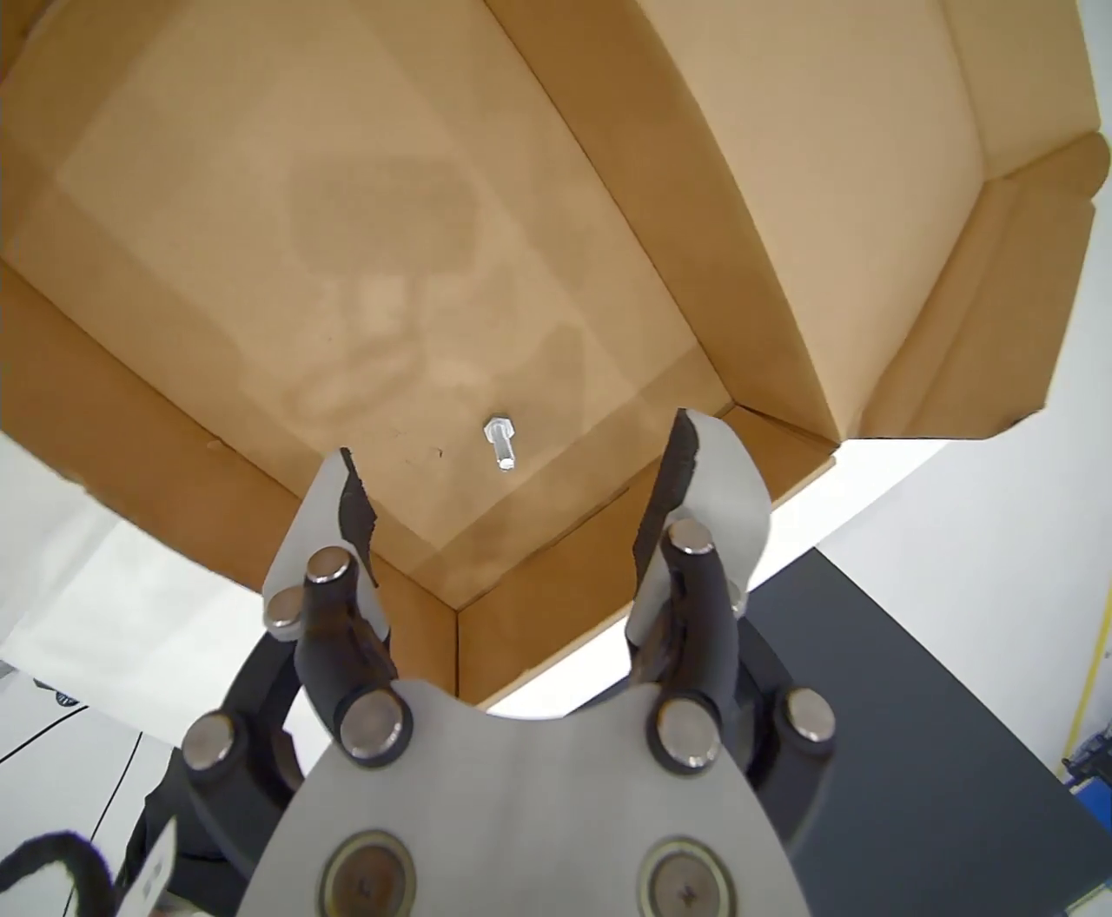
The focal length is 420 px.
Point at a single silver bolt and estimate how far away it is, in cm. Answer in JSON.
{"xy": [501, 442], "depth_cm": 19.9}
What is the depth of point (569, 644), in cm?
18.9
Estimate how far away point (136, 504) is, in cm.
14.0
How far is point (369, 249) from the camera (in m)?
0.17
